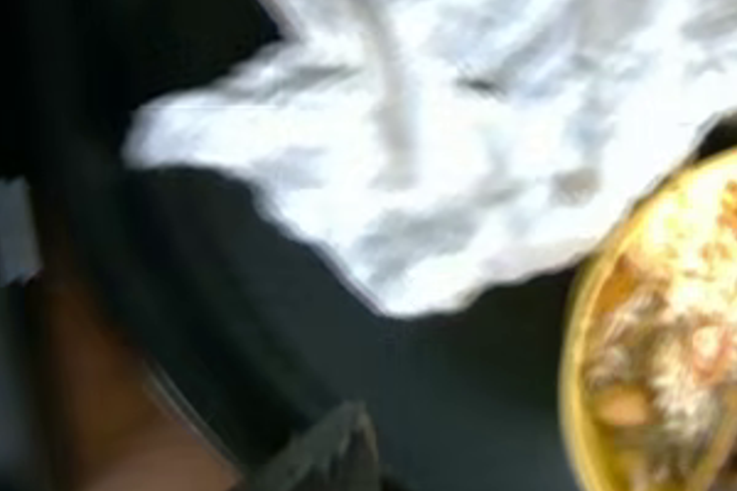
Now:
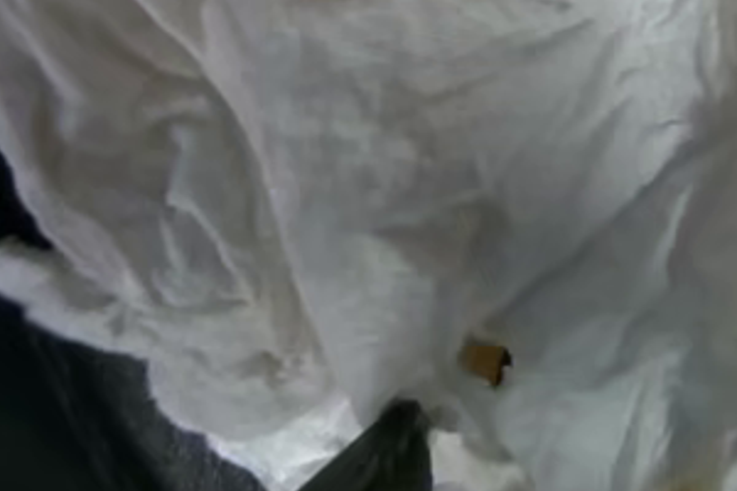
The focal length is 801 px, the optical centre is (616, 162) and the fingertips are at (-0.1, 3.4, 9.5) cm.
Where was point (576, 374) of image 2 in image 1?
[526, 90]
